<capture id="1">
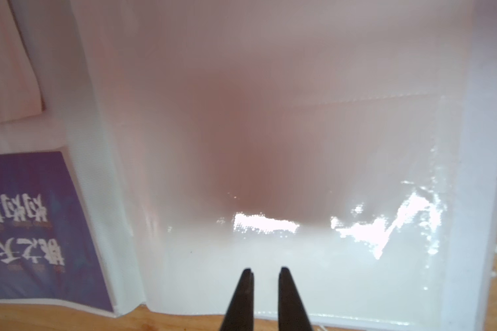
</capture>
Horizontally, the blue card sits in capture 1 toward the left.
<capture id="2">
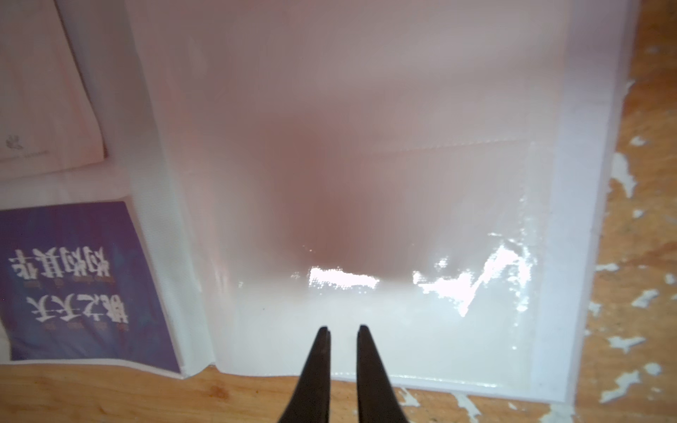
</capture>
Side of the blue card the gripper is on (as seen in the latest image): right
